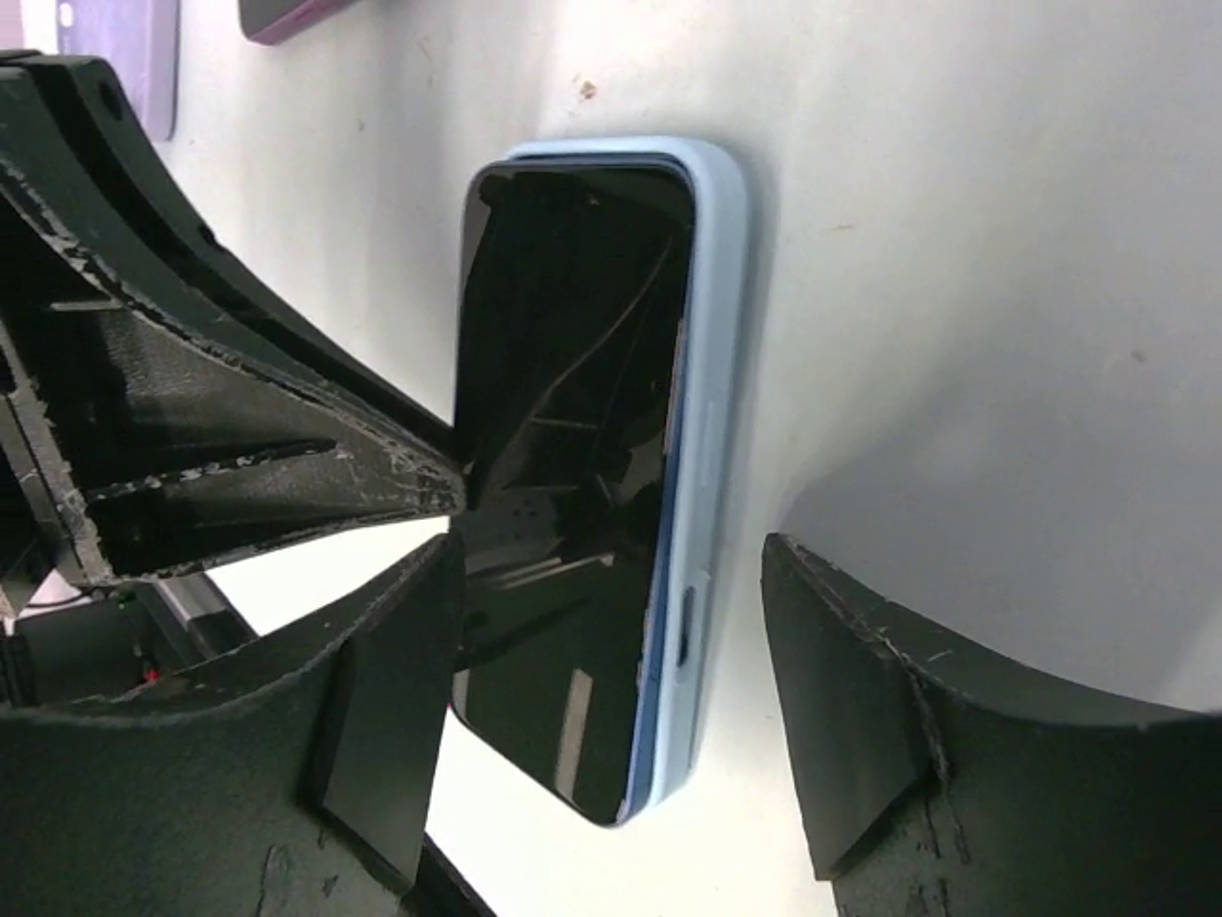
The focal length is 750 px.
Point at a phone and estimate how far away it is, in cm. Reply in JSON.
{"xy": [604, 247], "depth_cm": 15.1}
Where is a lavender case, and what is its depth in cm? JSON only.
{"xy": [134, 33], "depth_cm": 35.7}
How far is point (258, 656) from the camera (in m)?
0.09
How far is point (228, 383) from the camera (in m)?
0.16
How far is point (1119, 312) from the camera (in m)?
0.11
